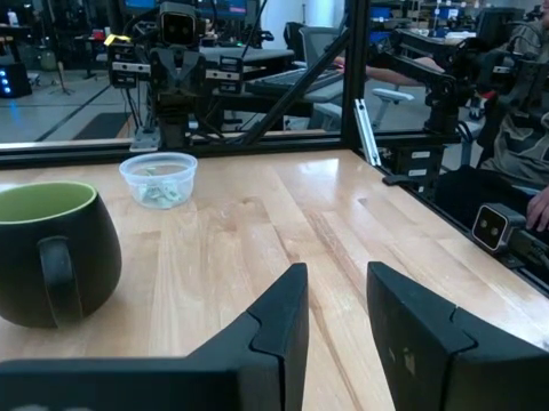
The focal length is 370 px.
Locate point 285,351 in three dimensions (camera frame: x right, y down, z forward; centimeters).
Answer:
(0.2, 2.4, 6.1)

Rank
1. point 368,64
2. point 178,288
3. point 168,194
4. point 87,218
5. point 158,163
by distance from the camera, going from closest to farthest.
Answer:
point 87,218, point 178,288, point 168,194, point 158,163, point 368,64

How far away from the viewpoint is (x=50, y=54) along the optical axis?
14.726 ft

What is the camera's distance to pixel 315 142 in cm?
80.9

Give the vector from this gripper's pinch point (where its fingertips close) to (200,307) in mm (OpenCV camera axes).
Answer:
(-86, 75, 241)

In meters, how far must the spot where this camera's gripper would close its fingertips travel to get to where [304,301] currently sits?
0.026

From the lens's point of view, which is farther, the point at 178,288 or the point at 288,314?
the point at 178,288

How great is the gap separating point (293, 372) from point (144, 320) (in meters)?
0.301

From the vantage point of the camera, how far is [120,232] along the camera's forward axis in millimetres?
482

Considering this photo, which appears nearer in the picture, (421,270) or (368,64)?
(421,270)

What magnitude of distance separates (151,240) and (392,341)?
0.421 m

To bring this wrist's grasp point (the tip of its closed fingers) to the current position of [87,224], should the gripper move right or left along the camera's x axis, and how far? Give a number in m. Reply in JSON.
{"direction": "left", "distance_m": 0.168}

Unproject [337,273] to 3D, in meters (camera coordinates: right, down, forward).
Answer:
(0.069, 0.073, 0.395)

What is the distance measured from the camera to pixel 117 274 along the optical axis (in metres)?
0.350

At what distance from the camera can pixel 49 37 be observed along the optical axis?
14.459 ft

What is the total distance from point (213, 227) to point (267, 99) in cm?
62.6

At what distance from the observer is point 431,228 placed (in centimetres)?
48.7

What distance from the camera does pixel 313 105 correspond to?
113.7 centimetres

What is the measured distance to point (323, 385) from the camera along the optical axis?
0.270m

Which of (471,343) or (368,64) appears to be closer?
(471,343)

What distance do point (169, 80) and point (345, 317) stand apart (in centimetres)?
38.9

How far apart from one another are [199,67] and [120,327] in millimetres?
358

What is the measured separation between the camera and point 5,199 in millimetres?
323

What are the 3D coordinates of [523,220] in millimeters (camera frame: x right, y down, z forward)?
(289, 18, 407)

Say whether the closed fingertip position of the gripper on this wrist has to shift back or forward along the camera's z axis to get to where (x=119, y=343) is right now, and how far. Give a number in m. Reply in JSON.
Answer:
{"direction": "forward", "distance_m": 0.204}

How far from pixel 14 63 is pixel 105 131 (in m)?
1.967

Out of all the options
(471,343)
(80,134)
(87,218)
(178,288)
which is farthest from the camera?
(80,134)
